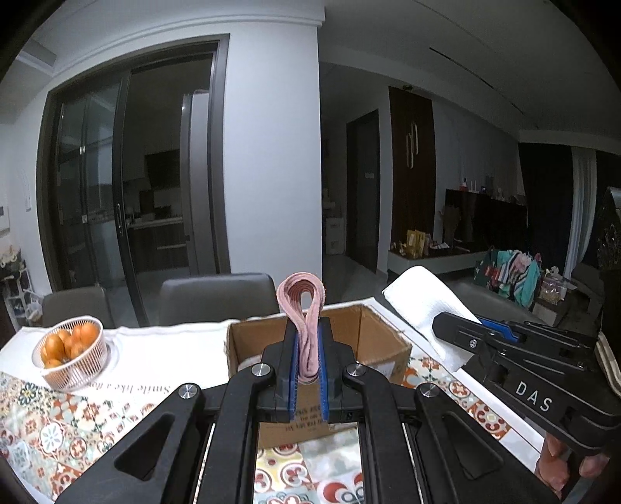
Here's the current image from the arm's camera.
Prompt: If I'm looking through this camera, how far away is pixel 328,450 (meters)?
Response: 0.27

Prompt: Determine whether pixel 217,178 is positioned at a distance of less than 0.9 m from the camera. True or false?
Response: false

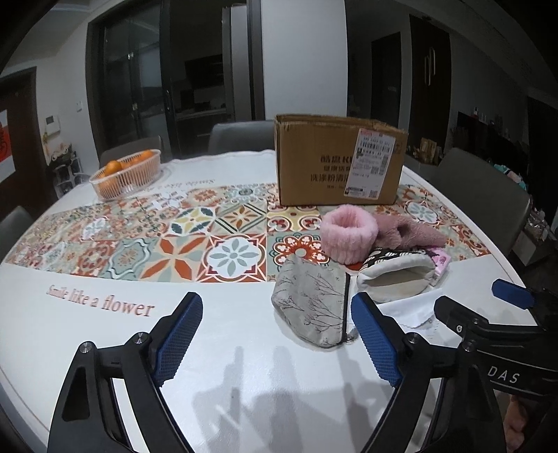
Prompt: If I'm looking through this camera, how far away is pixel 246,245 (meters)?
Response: 0.30

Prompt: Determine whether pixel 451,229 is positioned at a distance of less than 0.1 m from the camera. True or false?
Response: false

